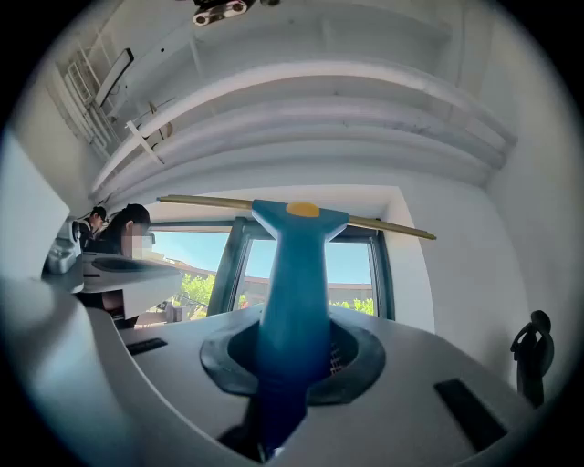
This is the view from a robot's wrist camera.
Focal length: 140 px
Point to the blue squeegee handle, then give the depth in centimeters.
[297, 274], 8 cm

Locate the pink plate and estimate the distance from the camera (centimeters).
Can't see any pink plate

